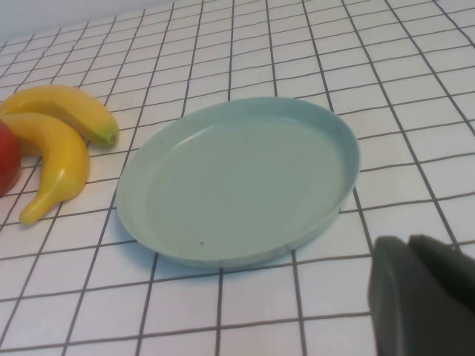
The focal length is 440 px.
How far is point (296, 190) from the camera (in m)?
0.32
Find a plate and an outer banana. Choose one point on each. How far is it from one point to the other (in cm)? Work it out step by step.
Plate: at (243, 179), depth ≈ 34.4 cm
Outer banana: at (38, 131), depth ≈ 40.7 cm
Offset in the image plane ≈ 18.8 cm
Depth offset = 40.7 − 34.4 = 6.3 cm
Straight-line distance = √(offset in the image plane² + depth offset²) = √(18.8² + 6.3²) = 19.8 cm
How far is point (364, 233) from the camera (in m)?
0.28
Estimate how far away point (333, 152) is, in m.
0.34
